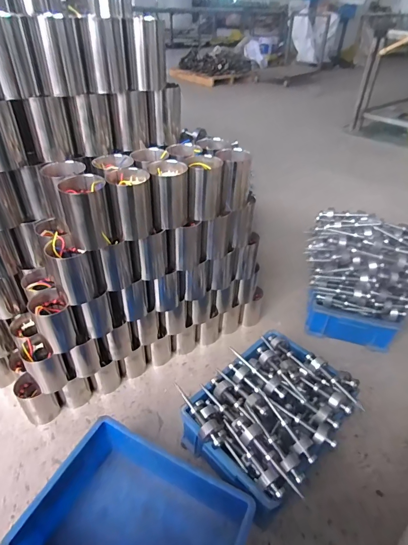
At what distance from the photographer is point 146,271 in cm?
86.4

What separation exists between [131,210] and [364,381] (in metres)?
1.006

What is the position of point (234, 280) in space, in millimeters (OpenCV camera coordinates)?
(101, 26, 1123)

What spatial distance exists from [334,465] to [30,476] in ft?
2.534

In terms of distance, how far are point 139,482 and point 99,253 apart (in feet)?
1.861

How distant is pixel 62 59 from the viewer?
673mm

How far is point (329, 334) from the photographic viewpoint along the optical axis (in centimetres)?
123.7

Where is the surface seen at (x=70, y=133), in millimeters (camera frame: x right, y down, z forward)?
(-299, -311, 759)

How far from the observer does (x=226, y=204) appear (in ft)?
2.902

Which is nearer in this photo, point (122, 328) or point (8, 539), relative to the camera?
point (8, 539)

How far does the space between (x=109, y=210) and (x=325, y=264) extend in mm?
746

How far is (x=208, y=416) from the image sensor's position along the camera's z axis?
81.7cm

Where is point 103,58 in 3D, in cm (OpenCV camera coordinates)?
(-20.8, -44.3, 70.0)

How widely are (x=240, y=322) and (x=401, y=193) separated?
160.4 cm

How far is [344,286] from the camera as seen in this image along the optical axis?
110.7 centimetres

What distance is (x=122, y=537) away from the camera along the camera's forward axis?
732mm

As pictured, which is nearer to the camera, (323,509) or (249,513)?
(249,513)

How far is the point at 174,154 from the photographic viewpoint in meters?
0.867

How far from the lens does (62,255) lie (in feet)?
2.474

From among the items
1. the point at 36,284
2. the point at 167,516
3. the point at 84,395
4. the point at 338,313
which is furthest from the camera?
the point at 338,313

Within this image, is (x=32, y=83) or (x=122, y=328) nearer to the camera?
(x=32, y=83)

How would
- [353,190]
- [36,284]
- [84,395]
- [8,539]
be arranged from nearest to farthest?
[8,539], [36,284], [84,395], [353,190]

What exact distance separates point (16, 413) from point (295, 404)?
799 mm
